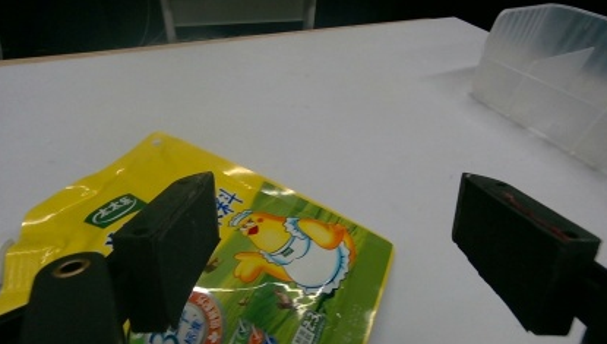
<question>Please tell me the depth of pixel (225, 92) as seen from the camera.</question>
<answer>13.2 inches</answer>
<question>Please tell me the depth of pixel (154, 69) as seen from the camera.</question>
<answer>14.0 inches</answer>
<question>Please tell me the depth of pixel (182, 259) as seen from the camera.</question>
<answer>2.9 inches</answer>
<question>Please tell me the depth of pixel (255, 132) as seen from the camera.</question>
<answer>11.5 inches</answer>
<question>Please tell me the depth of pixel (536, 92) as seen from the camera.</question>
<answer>12.5 inches</answer>
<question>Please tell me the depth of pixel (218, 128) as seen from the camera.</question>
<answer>11.4 inches</answer>
